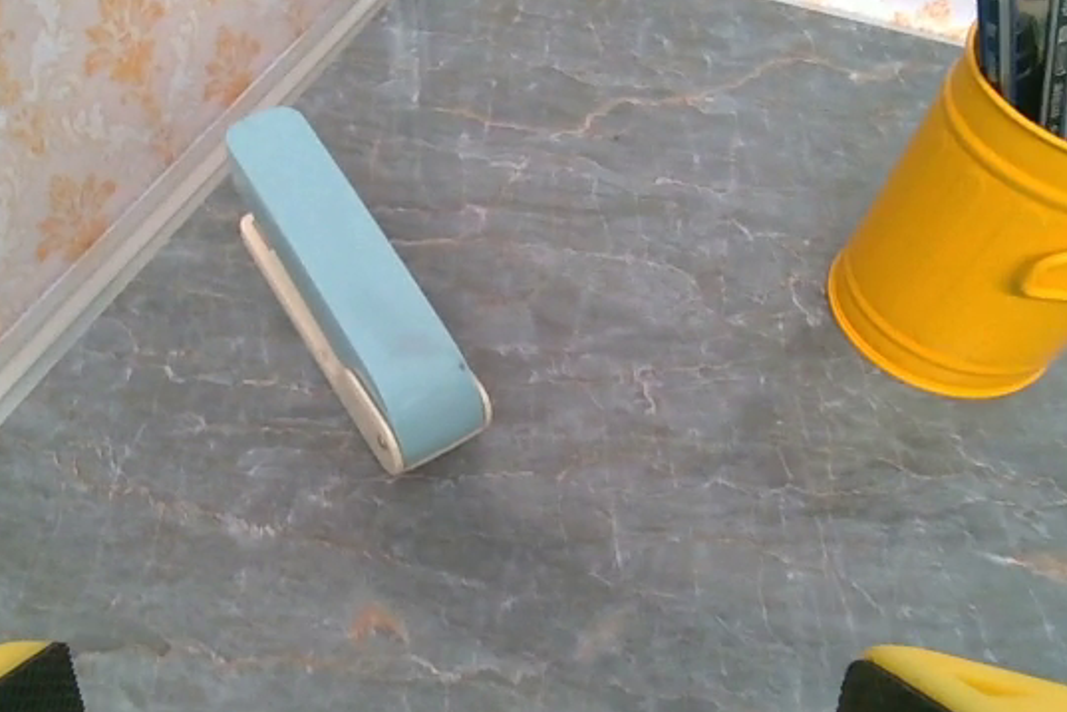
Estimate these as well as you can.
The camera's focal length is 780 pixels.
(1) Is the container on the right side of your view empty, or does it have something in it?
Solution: It has some dark, pen-like items in it.
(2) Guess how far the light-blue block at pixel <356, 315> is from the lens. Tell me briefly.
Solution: Depth: 269 mm.
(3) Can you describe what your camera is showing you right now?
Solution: A grey marbled surface holds a stapler and a yellow metal bucket with pens or similar items in it, with floral-patterned walls behind and the black-and-yellow tips of my gripper at the bottom corners.
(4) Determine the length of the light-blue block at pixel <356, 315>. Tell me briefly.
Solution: 151 mm.
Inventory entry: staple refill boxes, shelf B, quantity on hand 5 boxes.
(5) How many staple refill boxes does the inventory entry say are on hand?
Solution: The entry says 5 boxes are on hand.
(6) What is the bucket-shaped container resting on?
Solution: It is resting on the grey marbled surface.
